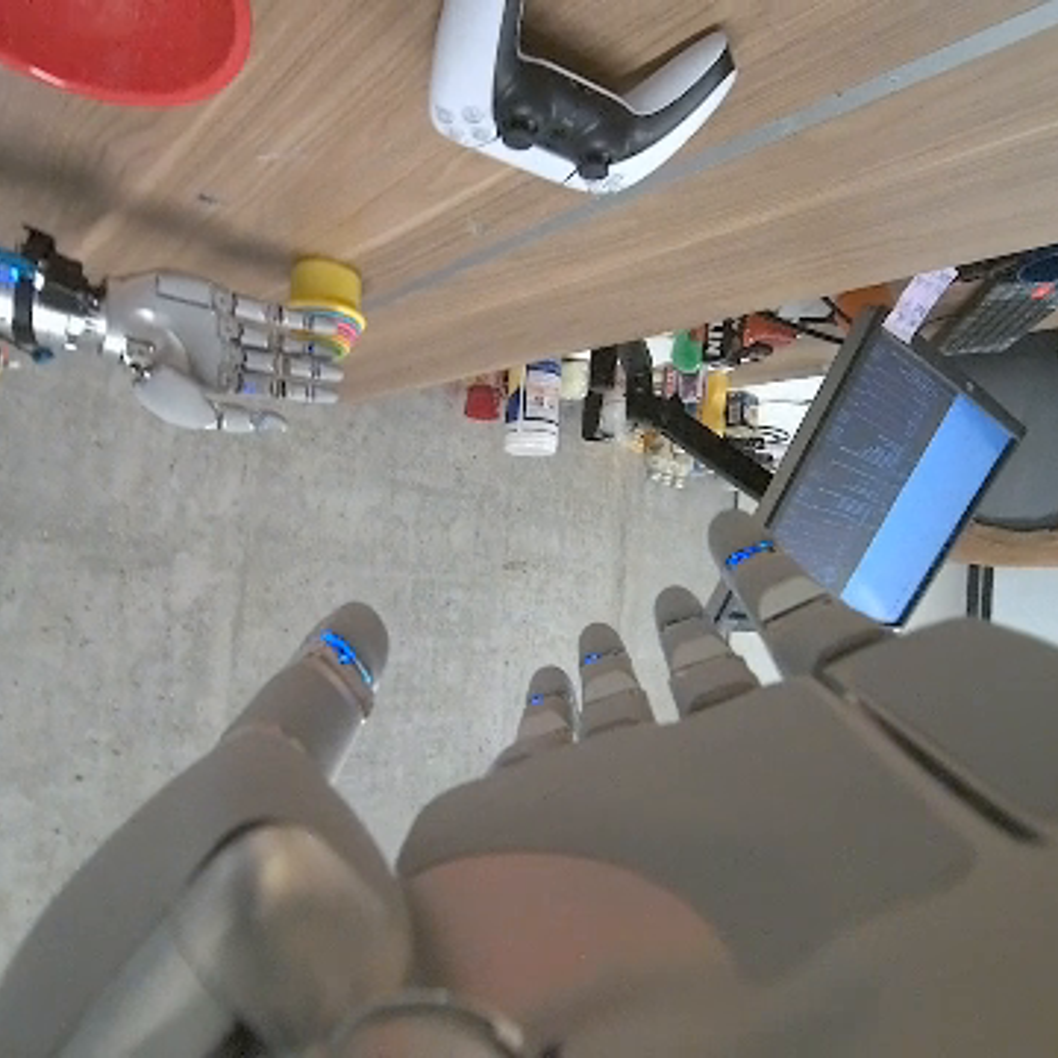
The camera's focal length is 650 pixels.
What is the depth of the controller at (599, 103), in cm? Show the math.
Physical size ≈ 14.9 cm
Edges: (434, 77), (704, 120)
Size in the image = √((704 - 434)² + (120 - 77)²) = 273 px
Depth = focal length · physical size / size in the image = 650 · 14.9 / 273 = 35.5 cm
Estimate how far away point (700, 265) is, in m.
0.597
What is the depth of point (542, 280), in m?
0.645
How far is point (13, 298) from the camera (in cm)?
45.4
